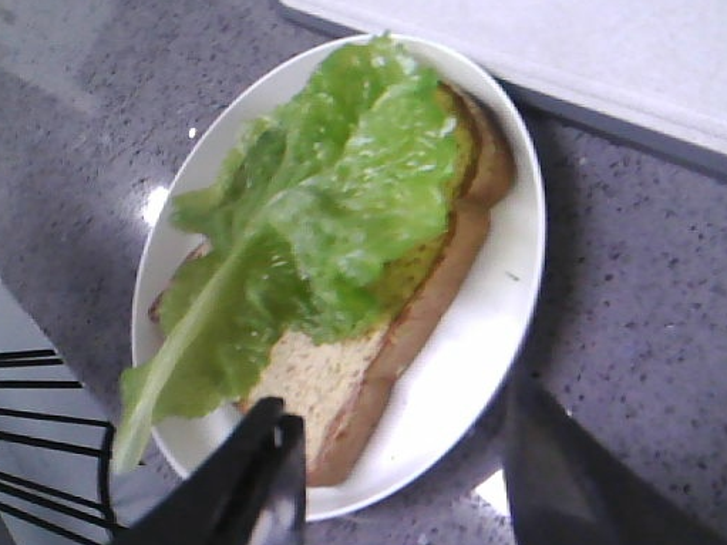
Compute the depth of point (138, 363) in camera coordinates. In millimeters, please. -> Approx. 293 millimeters.
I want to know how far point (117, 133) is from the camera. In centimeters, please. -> Approx. 39.3 centimeters.
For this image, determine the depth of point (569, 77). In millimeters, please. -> Approx. 232 millimeters.
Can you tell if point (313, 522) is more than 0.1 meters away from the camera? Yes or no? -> Yes.
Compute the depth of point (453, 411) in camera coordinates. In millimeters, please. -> Approx. 215 millimeters.
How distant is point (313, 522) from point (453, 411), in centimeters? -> Approx. 6.9 centimeters.
